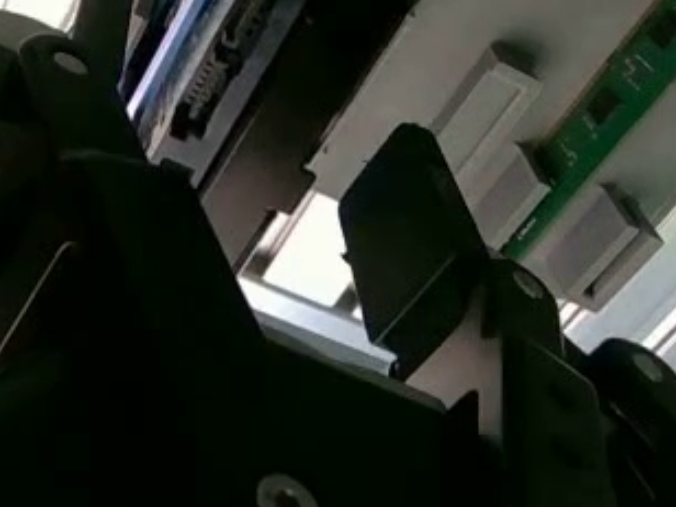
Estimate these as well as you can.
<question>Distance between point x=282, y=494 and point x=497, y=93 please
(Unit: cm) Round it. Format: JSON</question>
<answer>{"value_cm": 23}</answer>
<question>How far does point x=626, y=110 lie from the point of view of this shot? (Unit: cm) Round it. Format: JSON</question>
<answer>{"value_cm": 28}</answer>
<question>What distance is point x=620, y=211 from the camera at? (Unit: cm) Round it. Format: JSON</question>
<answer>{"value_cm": 31}</answer>
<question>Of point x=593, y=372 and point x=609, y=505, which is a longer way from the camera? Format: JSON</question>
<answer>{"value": "point x=593, y=372"}</answer>
